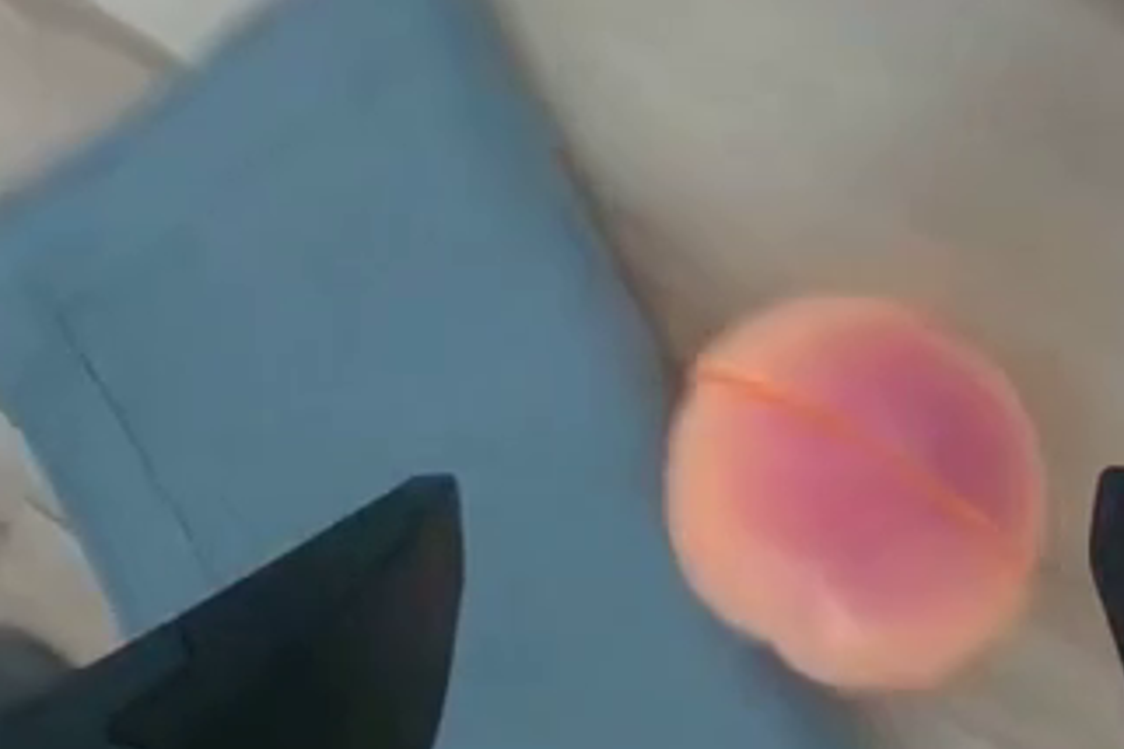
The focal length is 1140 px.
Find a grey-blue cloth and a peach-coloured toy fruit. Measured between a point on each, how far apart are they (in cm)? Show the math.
Grey-blue cloth: pixel (292, 306), depth ≈ 18.9 cm
Peach-coloured toy fruit: pixel (852, 439), depth ≈ 14.1 cm
Difference across the image ≈ 8.7 cm
Depth difference = 18.9 − 14.1 = 4.8 cm
Distance = √(difference across the image² + depth difference²) = √(8.7² + 4.8²) = 9.9 cm
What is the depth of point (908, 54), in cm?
17.3
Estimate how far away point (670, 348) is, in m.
0.188
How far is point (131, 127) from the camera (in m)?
0.194
